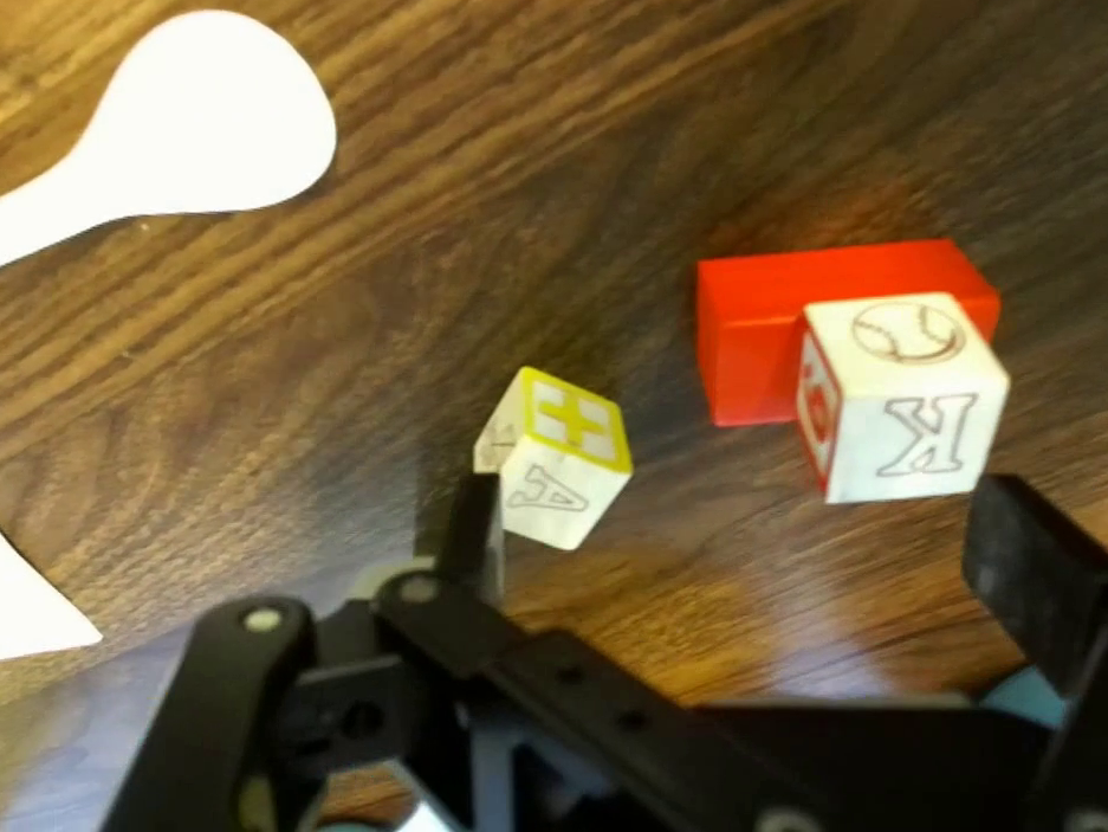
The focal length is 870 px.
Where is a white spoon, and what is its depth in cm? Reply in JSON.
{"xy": [208, 141], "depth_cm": 17.3}
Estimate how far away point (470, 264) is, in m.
0.204
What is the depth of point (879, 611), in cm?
29.5
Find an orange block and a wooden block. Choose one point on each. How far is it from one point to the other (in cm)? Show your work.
Orange block: at (759, 289), depth ≈ 19.1 cm
Wooden block: at (901, 374), depth ≈ 15.9 cm
Offset across the image ≈ 2.8 cm
Depth offset = 19.1 - 15.9 = 3.2 cm
Total distance = √(offset across the image² + depth offset²) = √(2.8² + 3.2²) = 4.3 cm
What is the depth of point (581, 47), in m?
0.174
